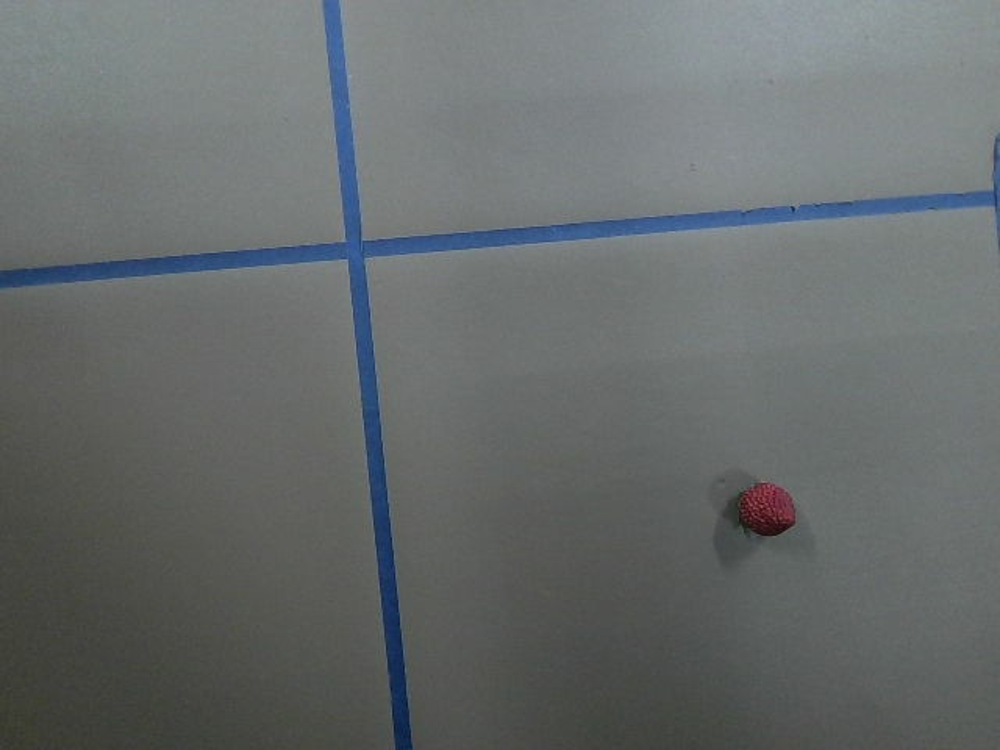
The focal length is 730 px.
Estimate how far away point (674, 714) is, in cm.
43.9
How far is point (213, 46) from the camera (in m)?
0.422
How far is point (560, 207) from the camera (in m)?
0.434
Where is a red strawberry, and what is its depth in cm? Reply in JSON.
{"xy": [766, 503], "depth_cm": 41.6}
